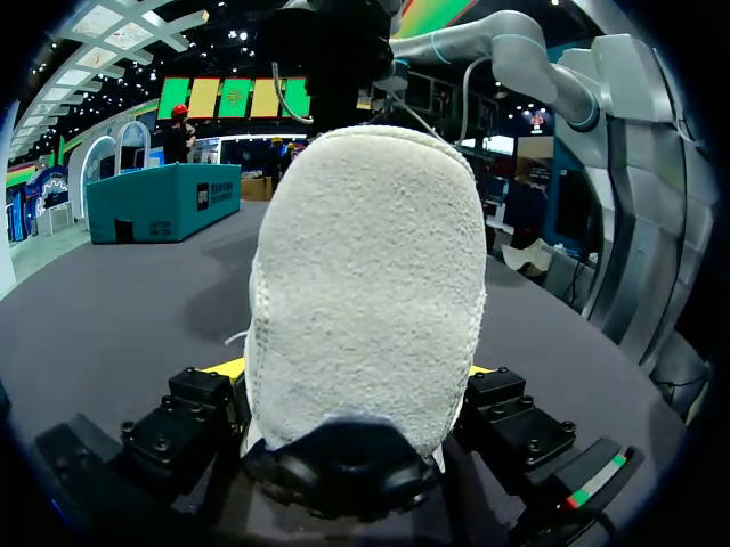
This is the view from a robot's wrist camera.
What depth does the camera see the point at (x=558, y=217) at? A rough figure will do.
About 93 cm

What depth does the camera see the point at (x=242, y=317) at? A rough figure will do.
About 18 cm

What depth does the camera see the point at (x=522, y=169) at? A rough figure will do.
About 299 cm

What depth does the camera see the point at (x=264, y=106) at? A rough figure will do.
About 404 cm

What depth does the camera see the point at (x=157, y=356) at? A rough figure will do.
About 12 cm

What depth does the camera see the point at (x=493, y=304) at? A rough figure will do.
About 25 cm

